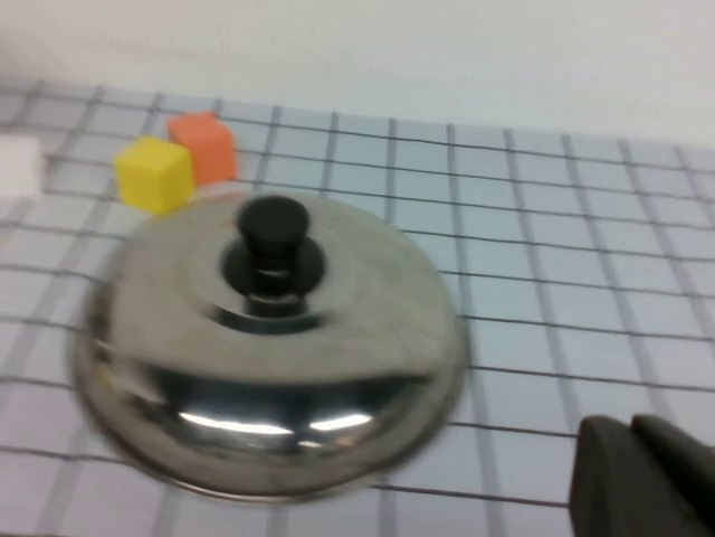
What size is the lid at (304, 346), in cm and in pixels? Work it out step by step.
Physical size ≈ 20.4 cm
Opposite edges: (75, 351), (462, 344)
Apparent size = √((462 − 75)² + (351 − 344)²) = 387 px
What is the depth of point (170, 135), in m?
0.482
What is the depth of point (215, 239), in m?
0.368
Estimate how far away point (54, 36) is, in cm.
55.1
